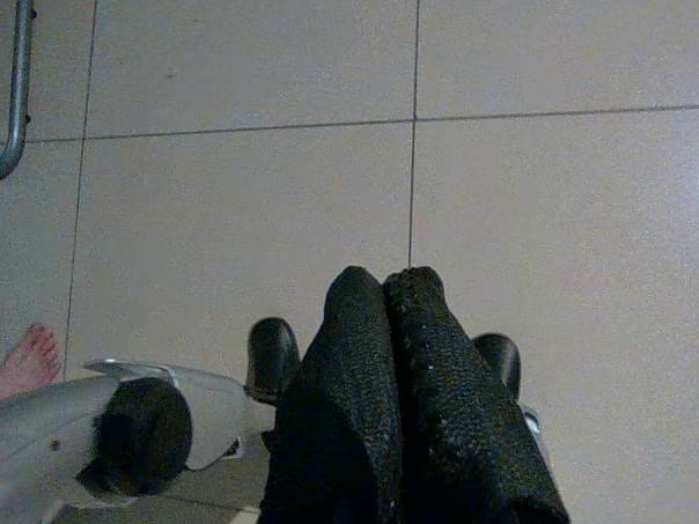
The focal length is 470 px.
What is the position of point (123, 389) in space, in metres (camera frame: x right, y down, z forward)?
(-0.153, 0.086, 0.319)

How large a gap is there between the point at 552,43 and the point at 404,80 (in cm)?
19.8

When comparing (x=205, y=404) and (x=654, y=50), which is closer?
(x=205, y=404)

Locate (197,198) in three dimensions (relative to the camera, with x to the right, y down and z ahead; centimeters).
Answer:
(-23.4, -9.8, 72.1)

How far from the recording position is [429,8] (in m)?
0.650

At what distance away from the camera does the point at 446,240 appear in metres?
0.617

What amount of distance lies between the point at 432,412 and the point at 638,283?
610mm

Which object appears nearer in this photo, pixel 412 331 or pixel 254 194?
pixel 412 331

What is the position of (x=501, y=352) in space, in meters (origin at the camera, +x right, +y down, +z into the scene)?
(0.190, 0.112, 0.582)

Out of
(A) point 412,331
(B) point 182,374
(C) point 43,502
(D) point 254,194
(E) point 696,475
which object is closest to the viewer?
(A) point 412,331

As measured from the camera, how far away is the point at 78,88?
31.53 inches

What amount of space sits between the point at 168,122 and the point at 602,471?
78.3 cm

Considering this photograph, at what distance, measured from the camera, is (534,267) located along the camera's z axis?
0.591 meters

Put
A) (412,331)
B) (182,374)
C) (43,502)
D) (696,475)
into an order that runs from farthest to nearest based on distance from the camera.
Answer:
(696,475)
(182,374)
(43,502)
(412,331)

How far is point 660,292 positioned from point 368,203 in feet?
1.241

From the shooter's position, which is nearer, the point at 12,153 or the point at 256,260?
the point at 256,260

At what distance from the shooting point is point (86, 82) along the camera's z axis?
0.798m

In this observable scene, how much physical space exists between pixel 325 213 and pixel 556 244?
307 mm

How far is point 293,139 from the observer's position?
2.249 feet

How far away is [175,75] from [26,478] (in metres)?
0.660

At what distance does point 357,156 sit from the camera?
65.8cm

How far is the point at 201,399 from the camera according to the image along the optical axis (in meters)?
0.377

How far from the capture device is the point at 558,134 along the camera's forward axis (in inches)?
23.48
